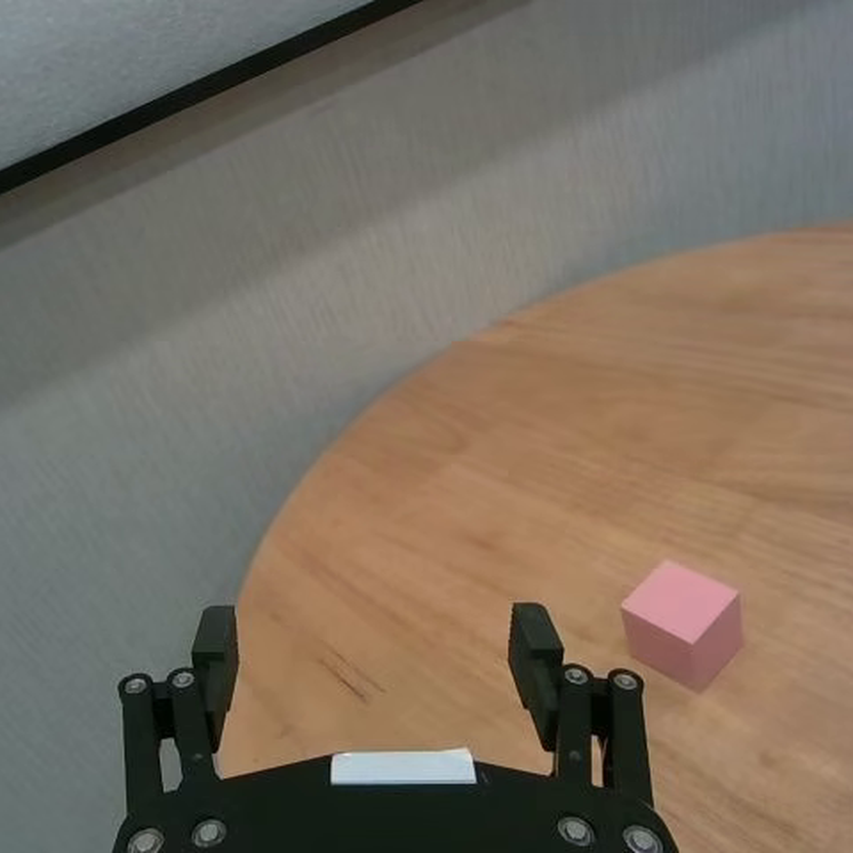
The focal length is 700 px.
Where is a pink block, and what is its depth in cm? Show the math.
Position in the image: (683, 613)
Edges: (629, 597), (736, 650)
Apparent size = sqrt((736 - 629)^2 + (650 - 597)^2) = 119 px
True size: about 4.4 cm
Depth = focal length * true size / apparent size = 700 * 4.4 / 119 = 25.9 cm
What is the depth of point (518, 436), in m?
0.433
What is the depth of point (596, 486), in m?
0.371
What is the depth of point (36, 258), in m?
0.436
